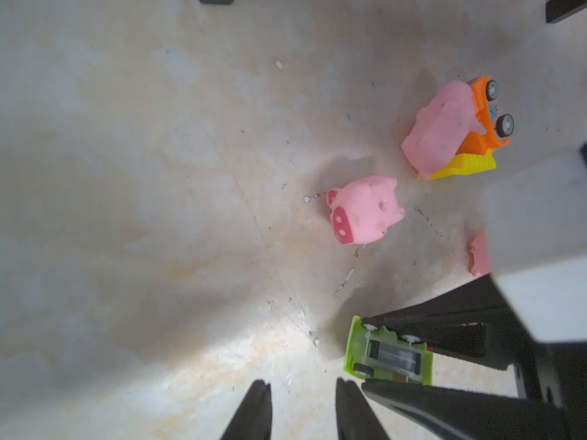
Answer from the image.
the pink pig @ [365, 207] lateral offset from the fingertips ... Right by 35 mm
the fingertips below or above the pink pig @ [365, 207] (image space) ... Below
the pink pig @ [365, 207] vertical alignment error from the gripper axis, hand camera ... Up by 44 mm
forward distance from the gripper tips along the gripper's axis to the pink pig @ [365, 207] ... 54 mm
